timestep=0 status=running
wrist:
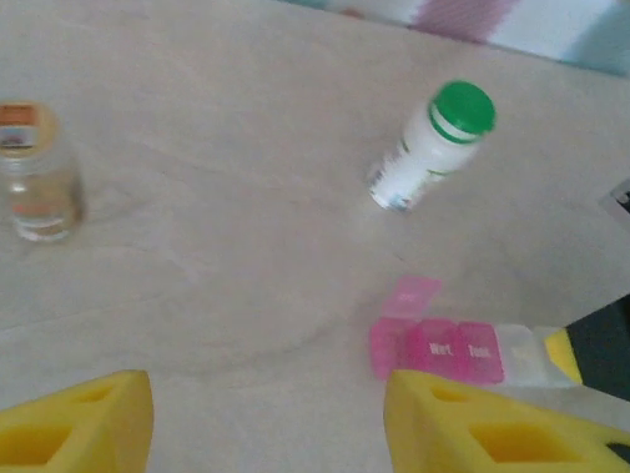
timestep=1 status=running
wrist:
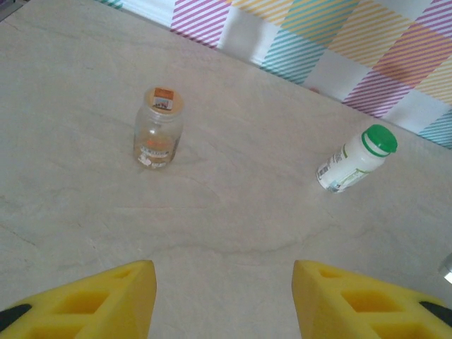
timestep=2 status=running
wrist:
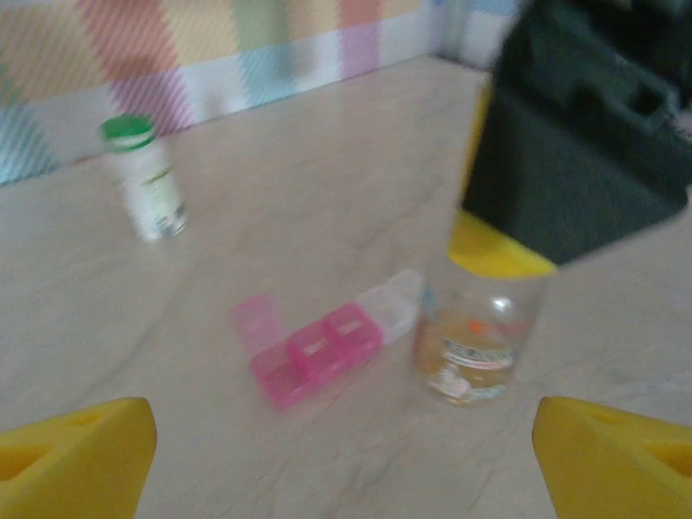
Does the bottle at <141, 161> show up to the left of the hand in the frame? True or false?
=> True
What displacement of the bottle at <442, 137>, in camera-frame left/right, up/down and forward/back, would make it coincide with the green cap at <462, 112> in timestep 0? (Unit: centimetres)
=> Right 1.0 centimetres, up 1.5 centimetres, back 0.6 centimetres
